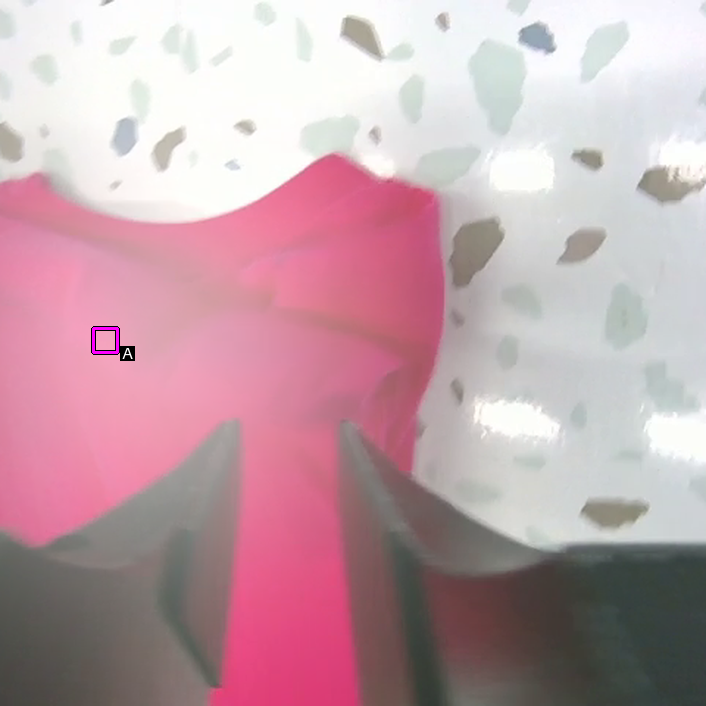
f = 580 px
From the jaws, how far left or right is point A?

I'd say 2.9 in left.

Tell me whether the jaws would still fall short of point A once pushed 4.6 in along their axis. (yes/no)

No

